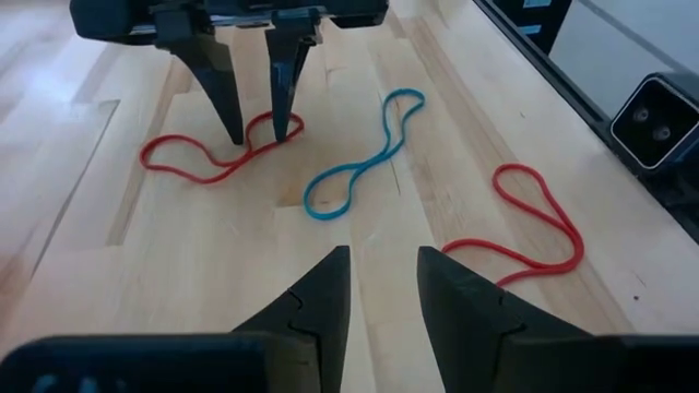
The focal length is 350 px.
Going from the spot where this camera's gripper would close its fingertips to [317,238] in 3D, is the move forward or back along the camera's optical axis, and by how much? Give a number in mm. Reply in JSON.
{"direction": "forward", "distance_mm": 92}

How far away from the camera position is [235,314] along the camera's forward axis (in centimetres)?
17.3

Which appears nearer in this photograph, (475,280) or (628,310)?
(475,280)

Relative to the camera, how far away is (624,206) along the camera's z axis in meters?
0.210

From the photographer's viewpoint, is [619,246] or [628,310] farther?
[619,246]

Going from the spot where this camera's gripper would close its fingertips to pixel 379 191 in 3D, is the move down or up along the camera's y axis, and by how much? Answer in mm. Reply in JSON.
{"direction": "up", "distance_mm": 24}

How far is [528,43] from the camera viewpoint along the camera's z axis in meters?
0.343

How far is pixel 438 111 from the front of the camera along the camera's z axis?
27.5 cm

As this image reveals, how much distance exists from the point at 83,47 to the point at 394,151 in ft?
1.146

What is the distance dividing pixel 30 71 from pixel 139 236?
263 mm

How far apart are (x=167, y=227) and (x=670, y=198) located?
30.0cm

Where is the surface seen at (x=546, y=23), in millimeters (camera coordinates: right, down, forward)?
(320, -291, 578)

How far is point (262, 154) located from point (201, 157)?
0.043 metres

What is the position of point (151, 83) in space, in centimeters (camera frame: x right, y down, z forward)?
(-17.9, -10.4, 31.3)

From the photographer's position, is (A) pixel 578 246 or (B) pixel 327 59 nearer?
(A) pixel 578 246

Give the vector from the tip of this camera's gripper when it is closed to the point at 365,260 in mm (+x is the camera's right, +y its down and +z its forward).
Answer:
(-3, 14, 82)

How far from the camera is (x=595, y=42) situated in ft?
6.040

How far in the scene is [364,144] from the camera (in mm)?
252

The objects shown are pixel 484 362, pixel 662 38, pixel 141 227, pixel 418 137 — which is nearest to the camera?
pixel 484 362

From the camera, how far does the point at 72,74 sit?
1.069ft

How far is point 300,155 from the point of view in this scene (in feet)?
0.807

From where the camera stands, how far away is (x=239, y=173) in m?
0.237

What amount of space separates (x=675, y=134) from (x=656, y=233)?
0.183 feet

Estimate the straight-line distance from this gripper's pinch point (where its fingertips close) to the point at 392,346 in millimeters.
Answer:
71

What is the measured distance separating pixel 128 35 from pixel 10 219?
0.442ft

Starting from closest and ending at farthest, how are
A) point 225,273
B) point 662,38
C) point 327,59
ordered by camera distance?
1. point 225,273
2. point 327,59
3. point 662,38

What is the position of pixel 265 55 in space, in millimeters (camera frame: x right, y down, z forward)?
(-83, -139, 339)
